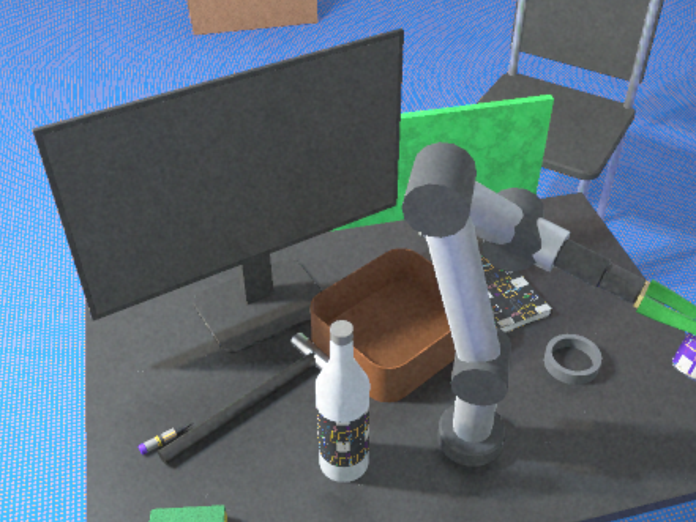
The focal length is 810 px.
camera-nearest of the hammer seen at x=248, y=399 and the bottle seen at x=343, y=409	The bottle
true distance the bottle seen at x=343, y=409 to the hammer seen at x=248, y=399	0.26 meters
distance camera to the spot at x=384, y=371	1.30 meters
estimated 3D distance, the spot at x=366, y=273 to the spot at x=559, y=439	0.45 meters
the spot at x=292, y=177 distance from lens	1.37 meters
distance camera to the spot at x=485, y=384	1.13 meters
viewer distance to the spot at x=559, y=439	1.29 meters
